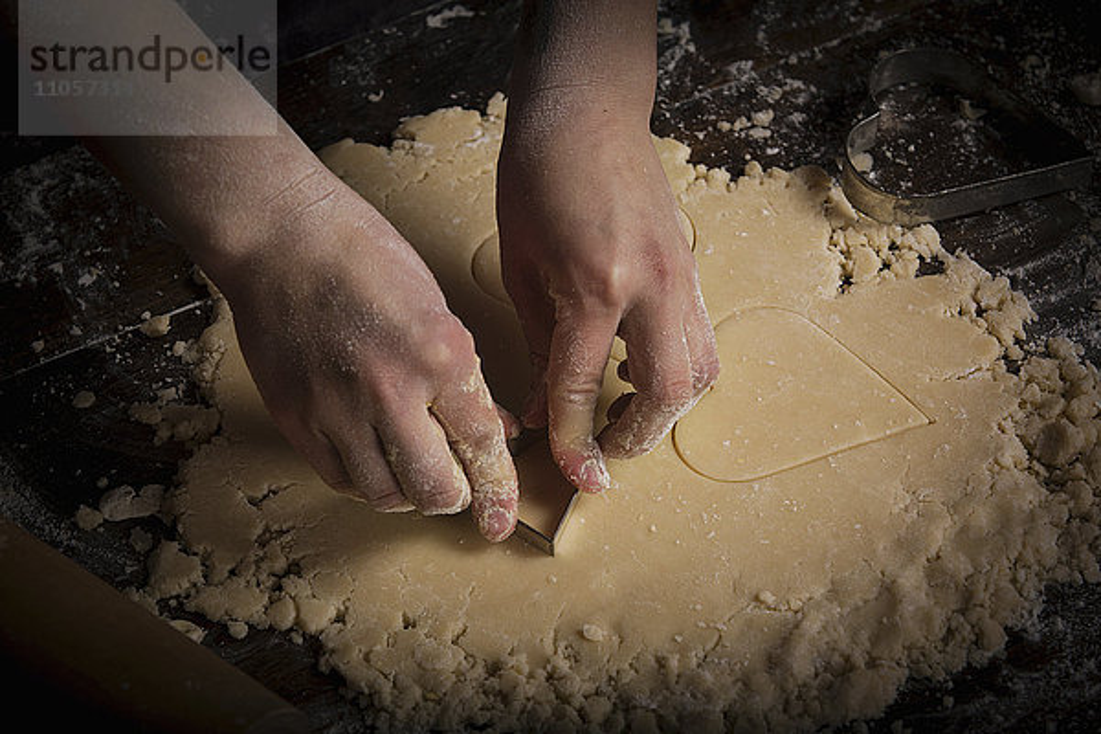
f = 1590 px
What's the depth to the metal cookie cutter at 971,191? No need to be exact.
61 cm

